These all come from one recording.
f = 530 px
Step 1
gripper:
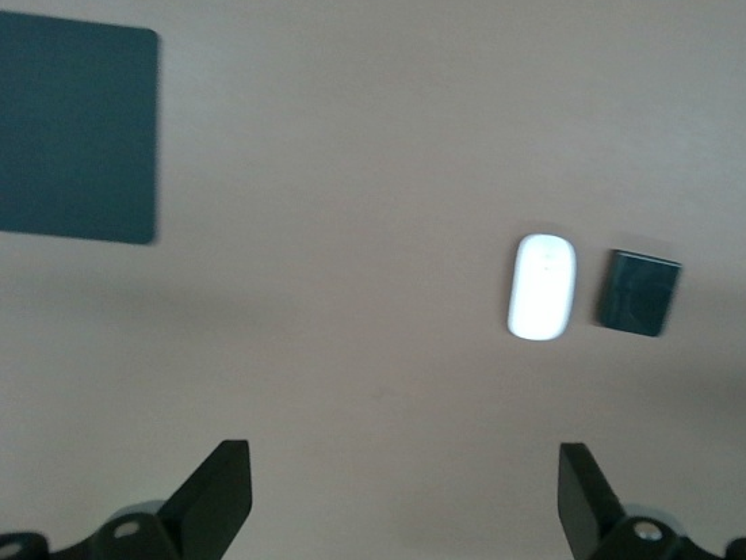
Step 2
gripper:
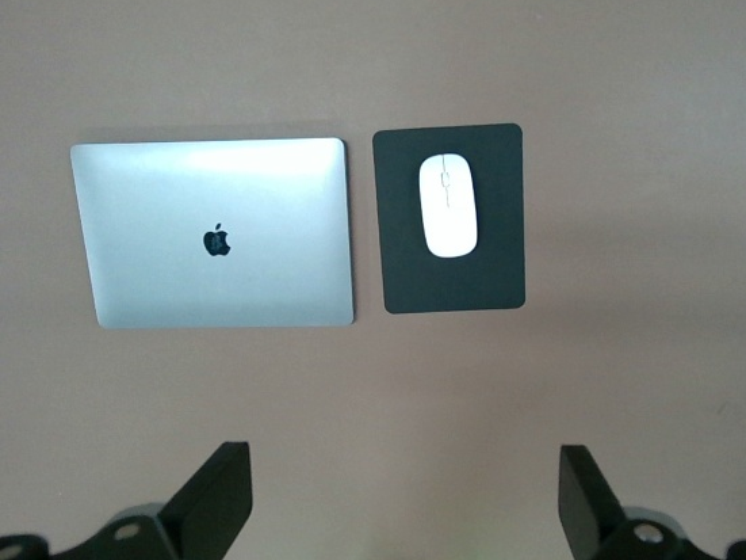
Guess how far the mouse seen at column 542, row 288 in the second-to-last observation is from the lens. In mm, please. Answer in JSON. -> {"answer_mm": 543}
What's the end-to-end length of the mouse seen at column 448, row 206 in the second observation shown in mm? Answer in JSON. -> {"answer_mm": 110}
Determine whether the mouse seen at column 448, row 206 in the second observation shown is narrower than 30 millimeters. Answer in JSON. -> {"answer": false}
